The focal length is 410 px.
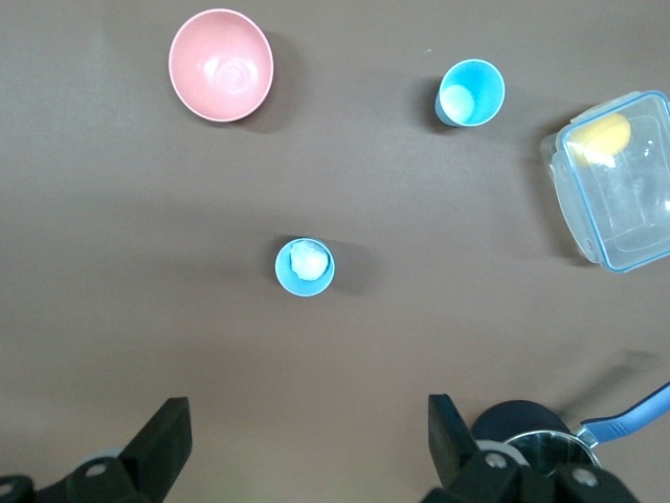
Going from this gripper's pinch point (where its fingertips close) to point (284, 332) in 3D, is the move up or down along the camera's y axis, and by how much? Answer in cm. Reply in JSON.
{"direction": "down", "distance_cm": 6.3}

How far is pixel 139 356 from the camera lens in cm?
64.6

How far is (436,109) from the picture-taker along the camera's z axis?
21.61 inches

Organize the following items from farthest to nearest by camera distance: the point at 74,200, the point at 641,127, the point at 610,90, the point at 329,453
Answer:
the point at 329,453 → the point at 74,200 → the point at 610,90 → the point at 641,127

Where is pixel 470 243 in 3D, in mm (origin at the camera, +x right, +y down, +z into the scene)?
(194, -14, 589)

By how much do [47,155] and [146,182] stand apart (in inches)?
5.98

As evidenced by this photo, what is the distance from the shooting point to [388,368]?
63.1 centimetres

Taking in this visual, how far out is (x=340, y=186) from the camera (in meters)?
0.583

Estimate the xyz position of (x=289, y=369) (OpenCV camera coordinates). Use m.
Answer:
(-0.076, 0.183, 0.638)

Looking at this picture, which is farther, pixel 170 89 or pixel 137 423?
pixel 137 423

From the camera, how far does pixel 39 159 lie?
595 mm

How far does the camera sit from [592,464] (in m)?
0.565

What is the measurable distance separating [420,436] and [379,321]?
0.678 ft

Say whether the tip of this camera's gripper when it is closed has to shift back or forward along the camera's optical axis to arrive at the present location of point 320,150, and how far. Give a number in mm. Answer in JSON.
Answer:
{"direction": "forward", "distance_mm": 411}

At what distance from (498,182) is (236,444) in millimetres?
583

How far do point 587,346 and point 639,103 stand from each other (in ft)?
1.135

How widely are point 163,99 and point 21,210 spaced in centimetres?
28.2

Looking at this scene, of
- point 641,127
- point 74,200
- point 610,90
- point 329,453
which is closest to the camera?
point 641,127

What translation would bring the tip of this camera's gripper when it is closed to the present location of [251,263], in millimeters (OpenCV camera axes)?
(-118, -44, 447)

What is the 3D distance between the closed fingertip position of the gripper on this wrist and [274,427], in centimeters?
55.0

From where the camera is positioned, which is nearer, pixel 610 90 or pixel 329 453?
pixel 610 90

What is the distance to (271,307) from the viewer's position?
62.2 centimetres

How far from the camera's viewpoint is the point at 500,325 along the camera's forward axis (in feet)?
2.000

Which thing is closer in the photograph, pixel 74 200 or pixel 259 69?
pixel 259 69

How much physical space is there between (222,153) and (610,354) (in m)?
0.653

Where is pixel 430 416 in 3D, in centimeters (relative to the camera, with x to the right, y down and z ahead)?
(3.3, 5.7, 14.1)

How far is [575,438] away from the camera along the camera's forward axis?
556 millimetres
